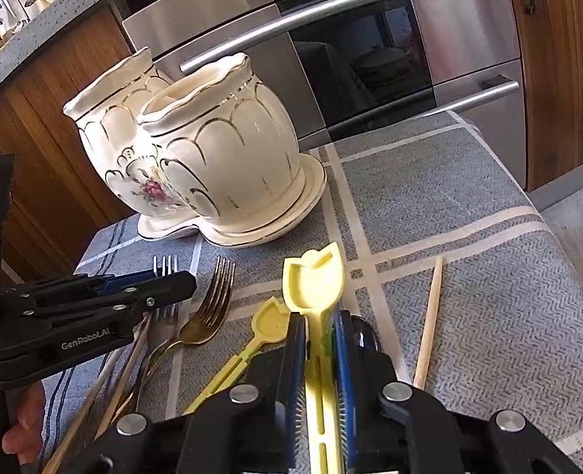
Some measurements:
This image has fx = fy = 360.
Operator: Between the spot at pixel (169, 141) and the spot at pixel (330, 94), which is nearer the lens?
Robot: the spot at pixel (169, 141)
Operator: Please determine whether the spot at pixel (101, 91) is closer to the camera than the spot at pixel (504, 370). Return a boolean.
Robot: false
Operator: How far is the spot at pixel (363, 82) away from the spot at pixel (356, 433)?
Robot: 52.4 centimetres
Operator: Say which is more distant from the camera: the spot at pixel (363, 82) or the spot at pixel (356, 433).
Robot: the spot at pixel (363, 82)
